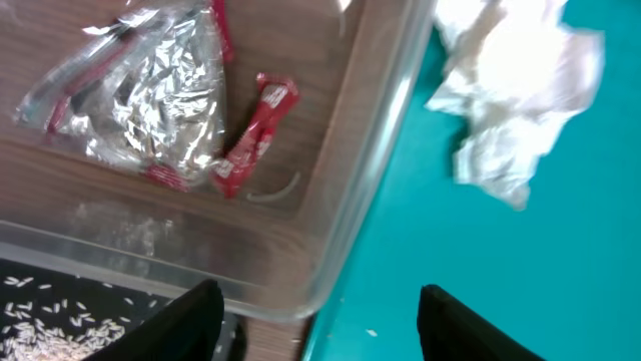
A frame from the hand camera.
Input: Work out where to send the fingers, relative to themselves, to reach the tissue at (524, 65).
a: right 0.107 m, up 0.052 m and forward 0.110 m
b: left 0.107 m, up 0.052 m and forward 0.110 m
c: right 0.107 m, down 0.052 m and forward 0.110 m
d: left 0.107 m, down 0.052 m and forward 0.110 m
Output: a
